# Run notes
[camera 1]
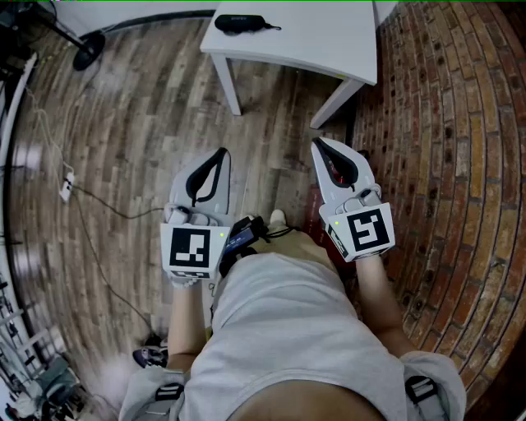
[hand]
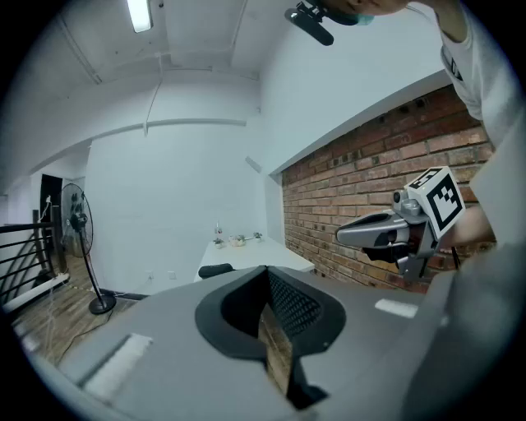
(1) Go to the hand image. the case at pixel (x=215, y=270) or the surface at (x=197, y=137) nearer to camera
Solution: case at pixel (x=215, y=270)
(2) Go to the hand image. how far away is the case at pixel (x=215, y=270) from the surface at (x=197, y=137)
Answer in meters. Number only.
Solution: 1.350
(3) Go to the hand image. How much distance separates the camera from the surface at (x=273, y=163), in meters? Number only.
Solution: 1.119
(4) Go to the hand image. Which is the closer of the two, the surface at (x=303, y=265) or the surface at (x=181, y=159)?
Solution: surface at (x=303, y=265)
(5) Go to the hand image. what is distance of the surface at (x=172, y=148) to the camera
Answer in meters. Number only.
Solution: 1.072
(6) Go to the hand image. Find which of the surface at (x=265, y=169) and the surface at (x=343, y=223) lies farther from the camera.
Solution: surface at (x=265, y=169)
